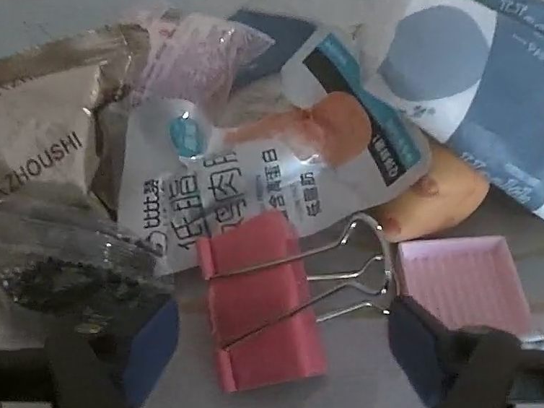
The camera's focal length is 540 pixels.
Q1. closest to cam between the red clip located at <262, 300> and the pink tray located at <463, 281>?
a) the red clip
b) the pink tray
A1. a

